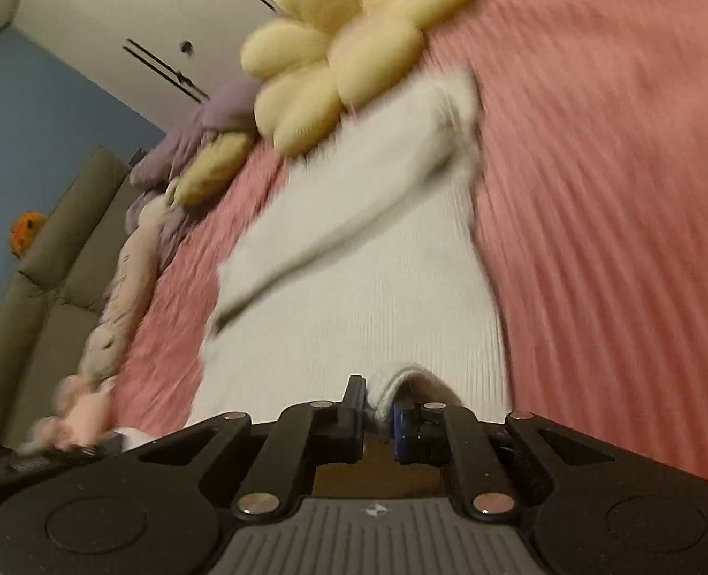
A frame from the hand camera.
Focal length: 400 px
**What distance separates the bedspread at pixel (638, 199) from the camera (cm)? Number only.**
16.7

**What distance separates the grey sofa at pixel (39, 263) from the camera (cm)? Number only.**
133.8

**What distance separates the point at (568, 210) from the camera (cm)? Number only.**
20.1

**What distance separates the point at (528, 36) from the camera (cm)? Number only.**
31.6

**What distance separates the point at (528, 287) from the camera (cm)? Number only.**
19.9

